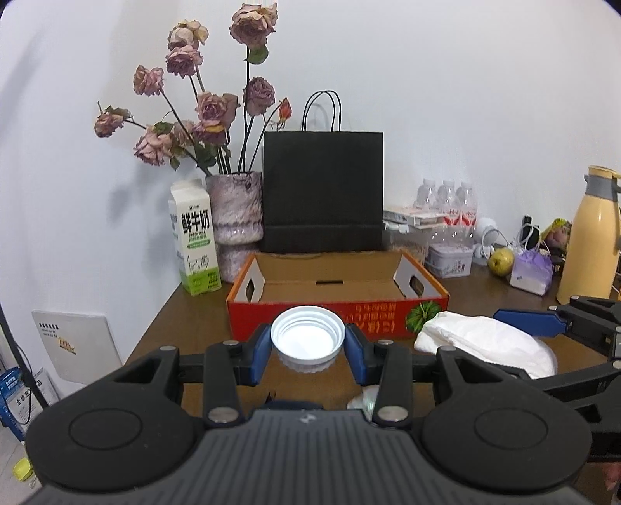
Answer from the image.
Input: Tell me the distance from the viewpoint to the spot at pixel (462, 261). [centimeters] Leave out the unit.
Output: 63.4
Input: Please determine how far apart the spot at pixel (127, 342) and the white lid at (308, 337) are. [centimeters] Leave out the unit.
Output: 90.5
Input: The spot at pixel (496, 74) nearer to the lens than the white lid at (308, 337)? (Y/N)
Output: N
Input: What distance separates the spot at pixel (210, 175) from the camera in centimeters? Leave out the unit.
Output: 56.0
